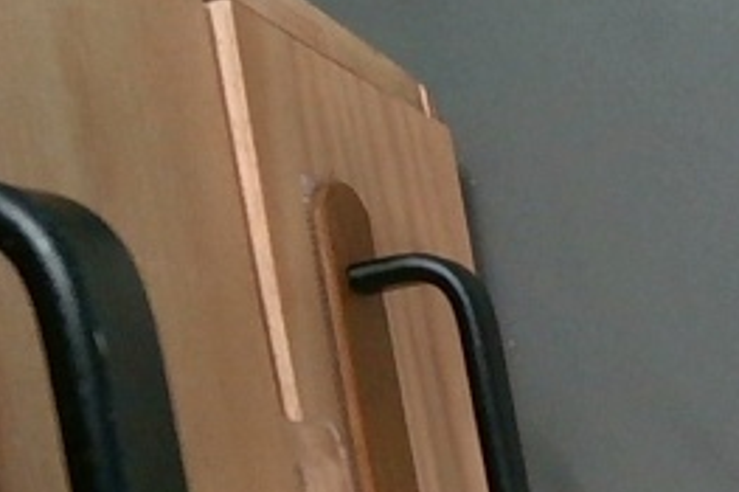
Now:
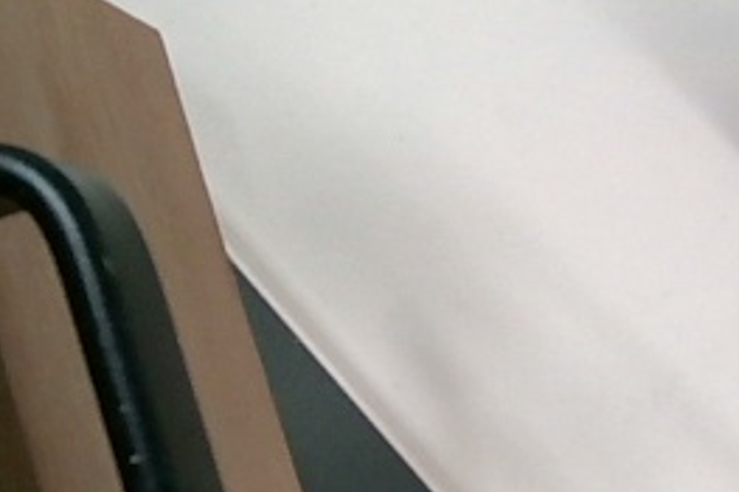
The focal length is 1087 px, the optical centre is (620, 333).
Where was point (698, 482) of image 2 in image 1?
out of view
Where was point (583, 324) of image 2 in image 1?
out of view
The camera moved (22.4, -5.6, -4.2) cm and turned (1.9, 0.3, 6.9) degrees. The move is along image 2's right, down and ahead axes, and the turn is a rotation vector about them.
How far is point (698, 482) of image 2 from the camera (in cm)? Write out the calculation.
Same point in image 1: out of view, so can't triangulate
Estimated depth: about 38.7 cm
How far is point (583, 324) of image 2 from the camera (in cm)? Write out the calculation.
Same point in image 1: out of view, so can't triangulate
Estimated depth: about 39.3 cm
